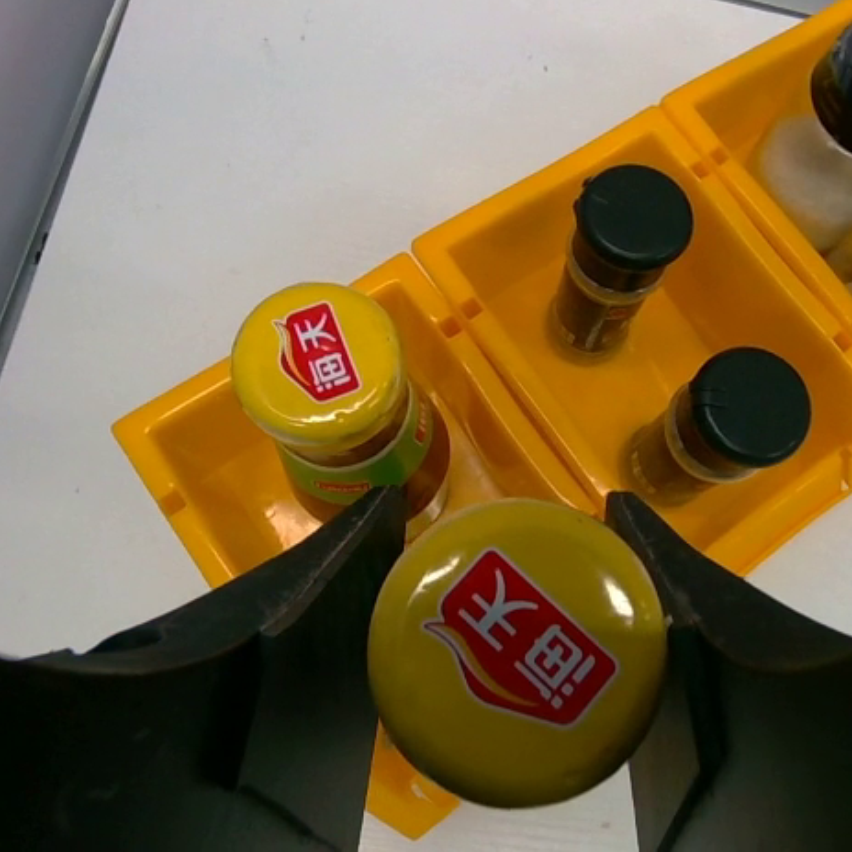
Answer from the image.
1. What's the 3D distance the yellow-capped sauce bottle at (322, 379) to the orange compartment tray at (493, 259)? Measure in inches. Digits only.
7.1
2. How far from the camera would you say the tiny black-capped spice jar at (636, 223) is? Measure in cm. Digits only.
24.8
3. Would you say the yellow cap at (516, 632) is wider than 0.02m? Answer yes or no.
Yes
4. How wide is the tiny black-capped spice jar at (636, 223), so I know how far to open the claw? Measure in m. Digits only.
0.034
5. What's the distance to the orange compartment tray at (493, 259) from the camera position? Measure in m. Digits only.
0.303
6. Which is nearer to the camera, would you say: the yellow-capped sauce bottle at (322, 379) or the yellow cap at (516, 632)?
yellow cap
